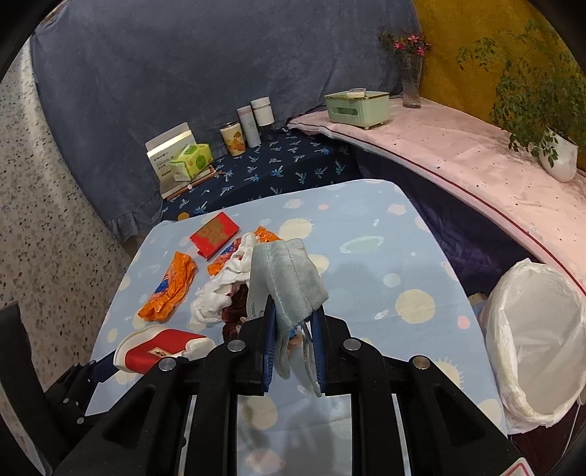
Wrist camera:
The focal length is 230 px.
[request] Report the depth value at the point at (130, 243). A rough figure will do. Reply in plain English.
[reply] The distance from the camera to the point at (130, 243) is 86 centimetres.
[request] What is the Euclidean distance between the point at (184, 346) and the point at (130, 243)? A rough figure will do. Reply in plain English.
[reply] The point at (130, 243) lies at a distance from the point at (184, 346) of about 97 centimetres.
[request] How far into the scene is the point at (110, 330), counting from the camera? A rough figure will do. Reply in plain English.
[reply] The depth of the point at (110, 330) is 33 centimetres.
